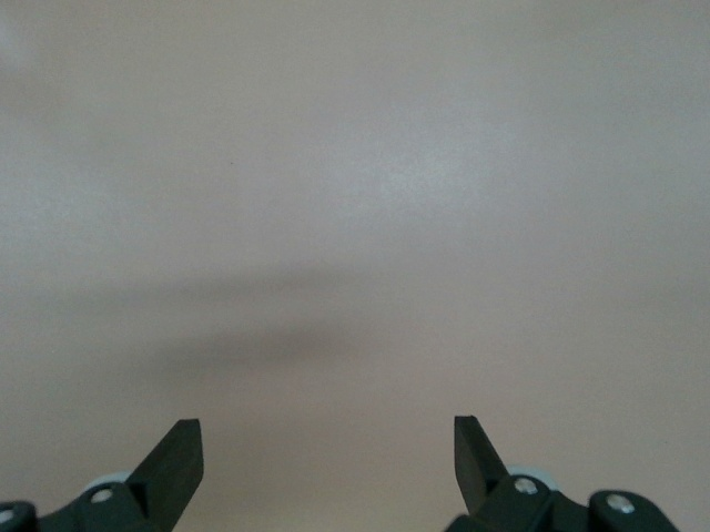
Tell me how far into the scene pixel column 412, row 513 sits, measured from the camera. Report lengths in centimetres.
65.5
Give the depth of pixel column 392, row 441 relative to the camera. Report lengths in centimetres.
64.2
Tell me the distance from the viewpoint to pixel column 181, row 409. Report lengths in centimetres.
63.3
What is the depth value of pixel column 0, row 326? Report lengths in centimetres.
61.7
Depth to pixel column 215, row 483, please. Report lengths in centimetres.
64.7
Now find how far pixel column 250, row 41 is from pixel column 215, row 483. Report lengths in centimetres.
64.3
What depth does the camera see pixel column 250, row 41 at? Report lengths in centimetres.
57.9
